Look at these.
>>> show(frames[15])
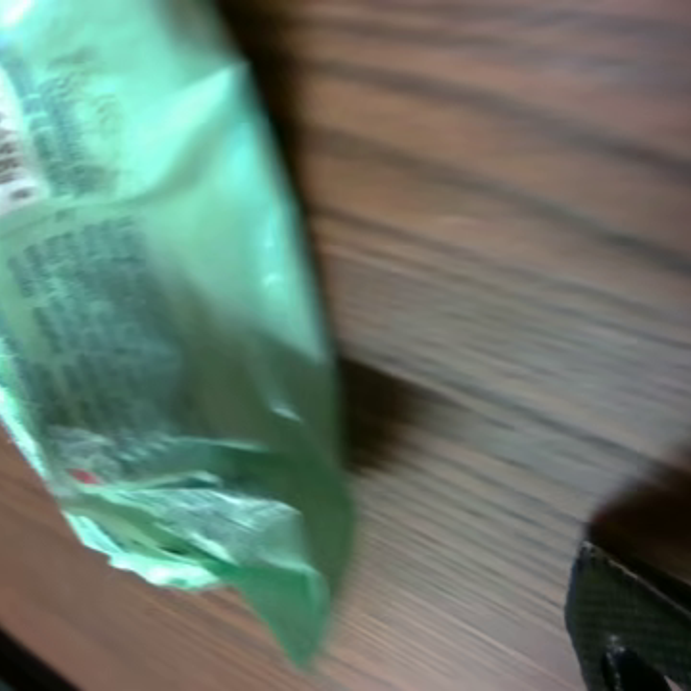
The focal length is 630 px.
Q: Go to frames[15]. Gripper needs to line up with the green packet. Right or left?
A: Left.
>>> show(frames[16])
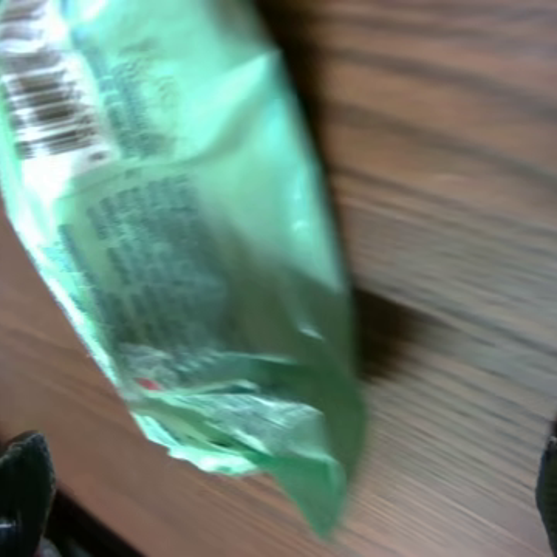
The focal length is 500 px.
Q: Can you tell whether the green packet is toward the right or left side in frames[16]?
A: Left.
